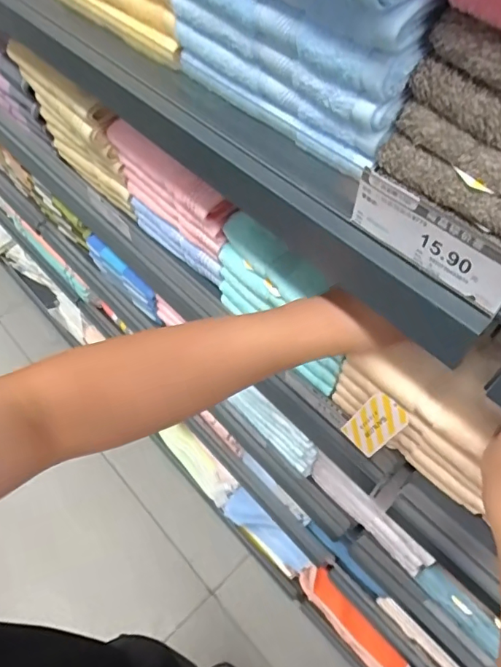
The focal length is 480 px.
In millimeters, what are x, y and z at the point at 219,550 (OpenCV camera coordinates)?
(-95, 662, 1484)

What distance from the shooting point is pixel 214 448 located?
3.669ft

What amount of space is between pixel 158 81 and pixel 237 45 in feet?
0.34

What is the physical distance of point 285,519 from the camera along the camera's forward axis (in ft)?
3.42

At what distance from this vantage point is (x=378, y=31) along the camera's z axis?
0.759 ft

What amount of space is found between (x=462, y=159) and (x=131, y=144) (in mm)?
396

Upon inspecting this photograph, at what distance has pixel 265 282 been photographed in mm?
492

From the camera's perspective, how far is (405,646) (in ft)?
3.01

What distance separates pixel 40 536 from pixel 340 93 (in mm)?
1588

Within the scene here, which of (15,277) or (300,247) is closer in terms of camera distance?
(300,247)

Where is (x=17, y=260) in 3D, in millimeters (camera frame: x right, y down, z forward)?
(-941, -297, 1975)

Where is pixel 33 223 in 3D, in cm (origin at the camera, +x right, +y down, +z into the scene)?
(-54.1, -27.7, 121.8)

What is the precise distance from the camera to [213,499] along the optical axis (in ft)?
4.22

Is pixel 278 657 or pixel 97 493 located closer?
pixel 278 657

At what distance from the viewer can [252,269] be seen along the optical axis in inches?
19.58

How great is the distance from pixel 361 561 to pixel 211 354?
53.9 cm

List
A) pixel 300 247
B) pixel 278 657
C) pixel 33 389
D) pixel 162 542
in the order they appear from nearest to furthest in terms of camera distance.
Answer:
pixel 33 389 → pixel 300 247 → pixel 278 657 → pixel 162 542

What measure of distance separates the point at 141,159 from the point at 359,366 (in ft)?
1.08

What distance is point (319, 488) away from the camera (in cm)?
76.6

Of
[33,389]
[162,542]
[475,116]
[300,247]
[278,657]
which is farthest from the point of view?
[162,542]

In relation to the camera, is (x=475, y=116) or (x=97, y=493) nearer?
(x=475, y=116)

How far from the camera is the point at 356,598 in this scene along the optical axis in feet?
3.19

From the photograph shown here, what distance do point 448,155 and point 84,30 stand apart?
362 millimetres
